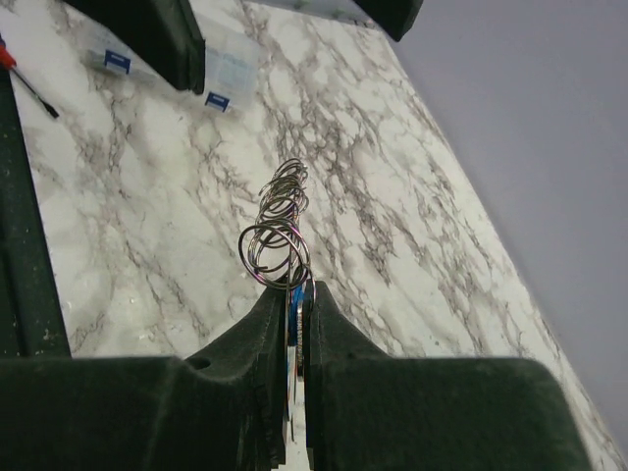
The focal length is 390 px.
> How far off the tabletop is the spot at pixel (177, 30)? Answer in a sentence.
Measured up from the tabletop, the spot at pixel (177, 30) is at 33.3 centimeters.
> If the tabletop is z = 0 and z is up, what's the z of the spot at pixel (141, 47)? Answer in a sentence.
Measured up from the tabletop, the spot at pixel (141, 47) is at 32.2 centimeters.
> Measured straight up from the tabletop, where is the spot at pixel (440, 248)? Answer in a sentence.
The spot at pixel (440, 248) is 0.0 centimeters above the tabletop.
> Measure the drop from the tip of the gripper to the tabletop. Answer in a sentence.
The tool tip's height over the tabletop is 26.6 centimeters.
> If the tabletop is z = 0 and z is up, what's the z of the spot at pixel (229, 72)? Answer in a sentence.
The spot at pixel (229, 72) is 1.9 centimeters above the tabletop.
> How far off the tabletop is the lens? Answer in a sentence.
The camera is 39.1 centimeters above the tabletop.
